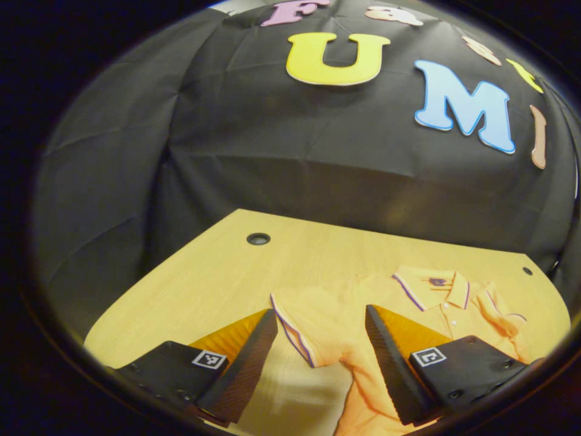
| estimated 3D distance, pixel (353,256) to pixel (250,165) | 18 inches |
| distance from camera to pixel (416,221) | 19 inches |
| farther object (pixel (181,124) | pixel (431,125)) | pixel (181,124) |
